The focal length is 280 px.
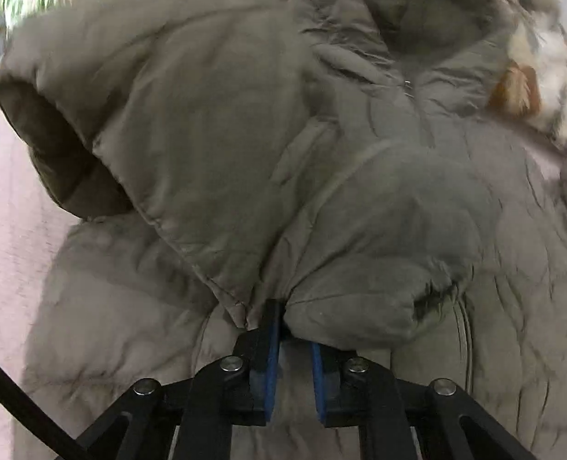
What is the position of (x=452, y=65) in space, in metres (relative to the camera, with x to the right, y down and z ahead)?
(0.192, -0.193, 0.245)

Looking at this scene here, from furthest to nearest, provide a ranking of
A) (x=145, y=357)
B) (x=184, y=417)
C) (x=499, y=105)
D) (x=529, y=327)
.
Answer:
(x=499, y=105) > (x=529, y=327) > (x=145, y=357) > (x=184, y=417)

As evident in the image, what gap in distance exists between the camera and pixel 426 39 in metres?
0.262

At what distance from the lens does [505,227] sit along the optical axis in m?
0.200

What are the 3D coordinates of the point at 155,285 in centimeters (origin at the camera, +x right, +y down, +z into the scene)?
(-6.1, 2.6, 12.2)

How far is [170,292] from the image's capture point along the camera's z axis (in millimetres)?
123

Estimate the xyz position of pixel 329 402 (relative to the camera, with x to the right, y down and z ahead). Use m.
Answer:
(0.012, 0.045, 0.064)

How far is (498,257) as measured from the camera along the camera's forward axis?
0.181m

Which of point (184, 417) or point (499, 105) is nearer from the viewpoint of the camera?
point (184, 417)

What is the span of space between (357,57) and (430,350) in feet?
0.905

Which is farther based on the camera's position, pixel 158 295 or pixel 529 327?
pixel 529 327

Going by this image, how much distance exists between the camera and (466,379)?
0.124m

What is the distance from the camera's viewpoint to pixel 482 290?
0.527 ft

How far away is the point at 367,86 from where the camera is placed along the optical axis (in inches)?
9.89

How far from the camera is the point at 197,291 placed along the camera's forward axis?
0.418ft

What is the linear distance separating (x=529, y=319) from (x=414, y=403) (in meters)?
0.183

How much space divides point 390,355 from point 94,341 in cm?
14.5

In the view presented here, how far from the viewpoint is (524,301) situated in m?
0.160

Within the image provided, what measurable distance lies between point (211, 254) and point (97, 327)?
7.0 centimetres

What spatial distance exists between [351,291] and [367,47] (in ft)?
0.894

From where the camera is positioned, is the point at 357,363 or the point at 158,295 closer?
the point at 357,363

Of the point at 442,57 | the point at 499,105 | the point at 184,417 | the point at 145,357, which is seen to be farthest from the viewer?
the point at 499,105

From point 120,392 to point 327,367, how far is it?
0.307ft
